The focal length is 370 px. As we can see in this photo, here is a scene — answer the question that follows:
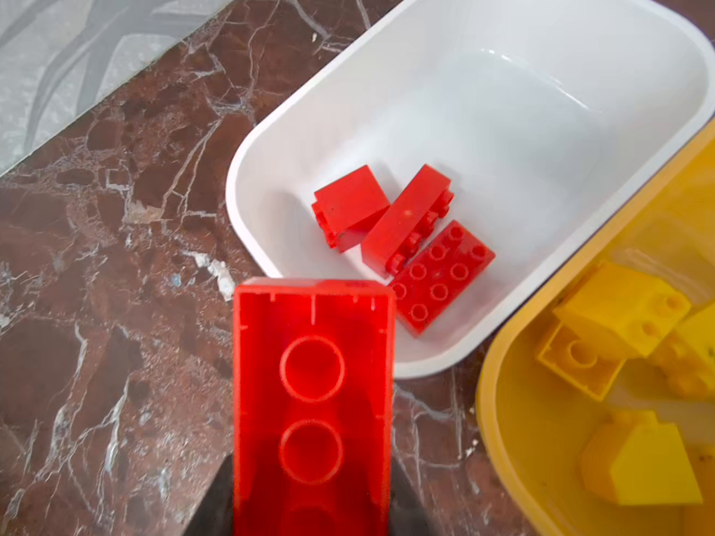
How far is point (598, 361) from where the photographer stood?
0.21 m

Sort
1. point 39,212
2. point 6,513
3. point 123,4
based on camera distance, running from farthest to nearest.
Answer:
point 123,4
point 39,212
point 6,513

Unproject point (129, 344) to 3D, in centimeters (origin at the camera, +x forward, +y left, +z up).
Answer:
(24.5, 16.4, -5.1)

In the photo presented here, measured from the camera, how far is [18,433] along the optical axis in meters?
0.23

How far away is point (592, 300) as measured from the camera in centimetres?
19.7

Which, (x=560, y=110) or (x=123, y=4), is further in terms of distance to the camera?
(x=123, y=4)

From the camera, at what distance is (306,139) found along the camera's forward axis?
0.25 metres

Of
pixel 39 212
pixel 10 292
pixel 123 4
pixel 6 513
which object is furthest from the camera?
pixel 123 4

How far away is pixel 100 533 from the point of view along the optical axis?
210 millimetres

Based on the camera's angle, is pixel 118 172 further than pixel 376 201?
Yes

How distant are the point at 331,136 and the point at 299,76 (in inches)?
3.34

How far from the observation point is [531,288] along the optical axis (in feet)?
0.58

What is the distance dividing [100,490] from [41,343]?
0.372 ft

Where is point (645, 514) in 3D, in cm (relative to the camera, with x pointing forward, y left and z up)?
(20.6, -13.7, -11.2)

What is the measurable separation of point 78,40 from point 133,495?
1.298ft

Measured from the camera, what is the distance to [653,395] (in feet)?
0.73

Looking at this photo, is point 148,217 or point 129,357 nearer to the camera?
point 129,357

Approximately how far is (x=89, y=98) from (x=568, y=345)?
49.2 cm

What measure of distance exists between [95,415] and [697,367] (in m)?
0.34

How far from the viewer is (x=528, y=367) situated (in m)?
0.23

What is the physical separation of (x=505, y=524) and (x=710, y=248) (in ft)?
0.61

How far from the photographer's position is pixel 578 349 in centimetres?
21.2

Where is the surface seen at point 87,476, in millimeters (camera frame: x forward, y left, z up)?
(220, 176, -127)
